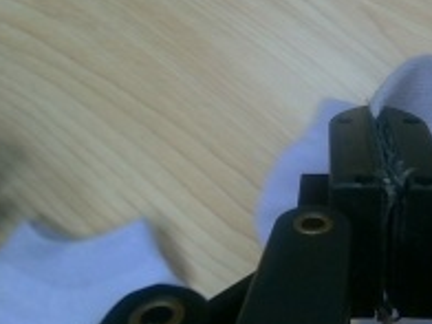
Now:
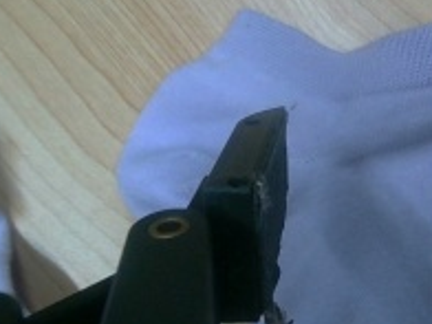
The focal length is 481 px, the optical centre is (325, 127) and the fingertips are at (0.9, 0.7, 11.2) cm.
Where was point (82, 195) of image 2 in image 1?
[237, 261]
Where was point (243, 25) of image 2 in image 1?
[328, 110]
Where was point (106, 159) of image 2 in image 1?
[248, 231]
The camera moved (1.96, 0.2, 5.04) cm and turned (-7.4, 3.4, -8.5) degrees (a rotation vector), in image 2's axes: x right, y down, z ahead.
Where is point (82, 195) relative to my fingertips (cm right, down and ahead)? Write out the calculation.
Match in image 1: (237, 261)
Lens distortion: small
Corrected for the turn = (237, 261) rotated by (7.4, -3.4, 8.5) degrees = (196, 181)
Disparity in x = 196 − 82 = 114 px
Pixels from centre = 196 − 325 = -129 px
Depth = (focal length × move right − pixels from centre × move ahead) / disparity = (481 × 1.96 − (-129) × 5.04) / 114 = (942.76 − (-650.16)) / 114 = 1592.92 / 114 = 14.0 cm
Right of the camera = (x − centre x) × depth / focal length = (82 − 325) × 14.0 / 481 = -7.1 cm
Down from the camera = (y − centre y) × depth / focal length = (195 − 127) × 14.0 / 481 = 2.0 cm
From the fingertips = (right, down, depth) − fingertips = (-7.1, 2.0, 14.0) − (0.9, 0.7, 11.2) = (-8.0, 1.3, 2.8) cm
Between the fingers? no
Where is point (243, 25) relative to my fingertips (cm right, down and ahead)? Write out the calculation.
Match in image 1: (328, 110)
Lens distortion: small
Corrected for the turn = (328, 110) rotated by (7.4, -3.4, 8.5) degrees = (307, 46)
Disparity in x = 307 − 243 = 64 px
Pixels from centre = 307 − 325 = -18 px
Depth = (focal length × move right − pixels from centre × move ahead) / disparity = (481 × 1.96 − (-18) × 5.04) / 64 = (942.76 − (-90.72)) / 64 = 1033.48 / 64 = 16.1 cm
Right of the camera = (x − centre x) × depth / focal length = (243 − 325) × 16.1 / 481 = -2.7 cm
Down from the camera = (y − centre y) × depth / focal length = (25 − 127) × 16.1 / 481 = -3.4 cm
From the fingertips = (right, down, depth) − fingertips = (-2.7, -3.4, 16.1) − (0.9, 0.7, 11.2) = (-3.6, -4.1, 4.9) cm
Between the fingers? no
